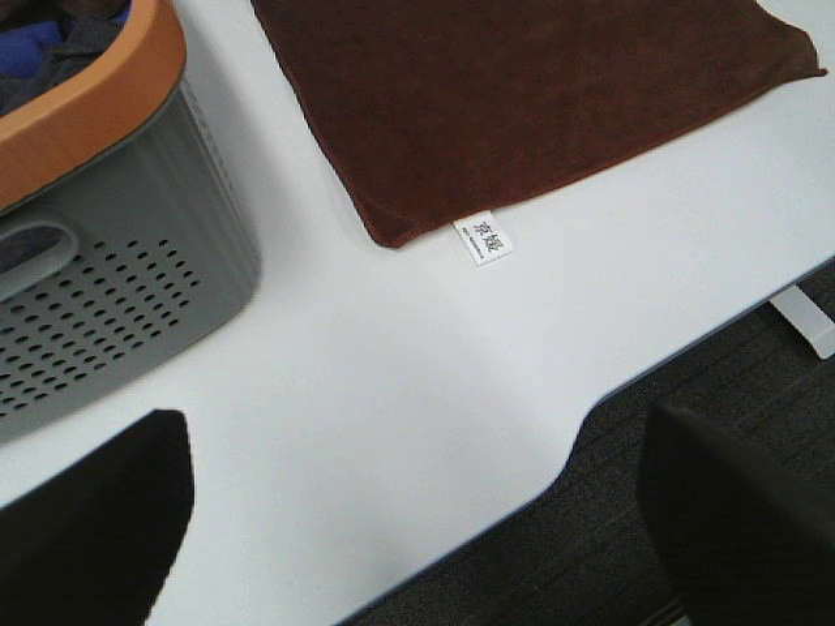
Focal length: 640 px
1. Okay, so there's the grey perforated basket at [128, 260]. Is the dark brown towel at [450, 110] closer to the camera than that, or farther?
farther
2. Identify the direction, left or right, in which the grey perforated basket at [128, 260] must move to be horizontally centred in the picture.
right
3. Toward which side of the image, left or right, must the blue cloth at [24, 44] move to be horizontally centred?
right
4. Quick one: the label wider than 39mm? Write 1 for yes and 0 for no.
0
5. To reach the label, does the blue cloth at [24, 44] need to go left or right, judging by the image?
right
6. The direction from the blue cloth at [24, 44] to the grey perforated basket at [128, 260] in the image: down or up?
down
